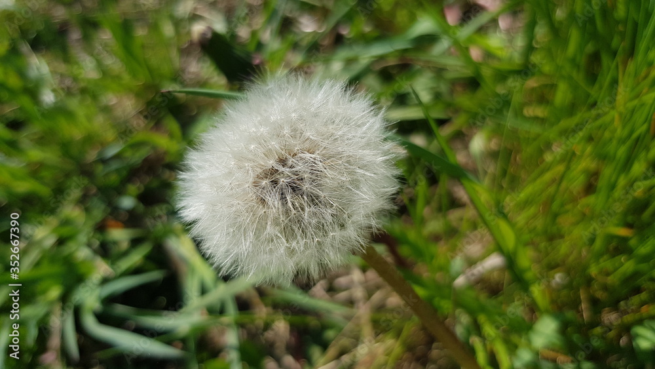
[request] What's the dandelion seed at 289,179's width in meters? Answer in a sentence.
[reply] For the dandelion seed at 289,179, the width is 0.043m.
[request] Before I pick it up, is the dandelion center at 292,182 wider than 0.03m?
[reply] nope
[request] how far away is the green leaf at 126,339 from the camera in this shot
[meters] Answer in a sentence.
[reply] In camera coordinates, the green leaf at 126,339 has a depth of 0.156m.
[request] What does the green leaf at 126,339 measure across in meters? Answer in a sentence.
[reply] The breadth of the green leaf at 126,339 is about 0.006m.
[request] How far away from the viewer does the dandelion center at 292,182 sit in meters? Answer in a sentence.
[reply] Along the camera's viewing axis, the dandelion center at 292,182 is 0.102m out.
